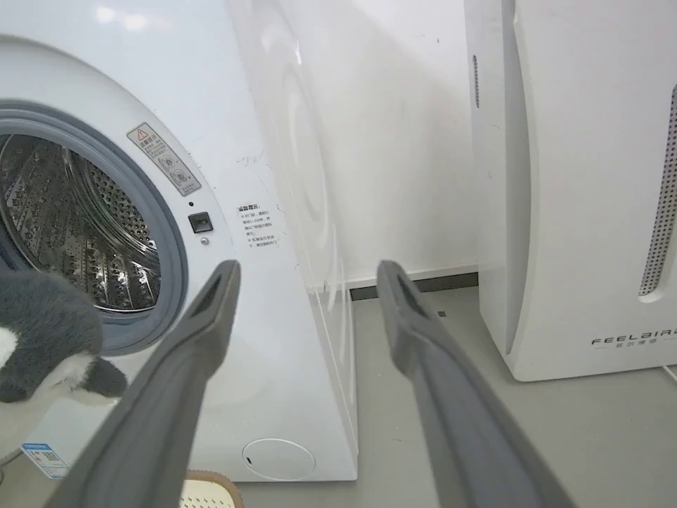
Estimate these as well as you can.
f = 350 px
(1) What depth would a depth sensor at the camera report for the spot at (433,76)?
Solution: I'd say 0.738m.
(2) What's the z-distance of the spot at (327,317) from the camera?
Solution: The camera is 0.493m from the spot at (327,317).
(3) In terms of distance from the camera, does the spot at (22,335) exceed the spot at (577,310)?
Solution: no
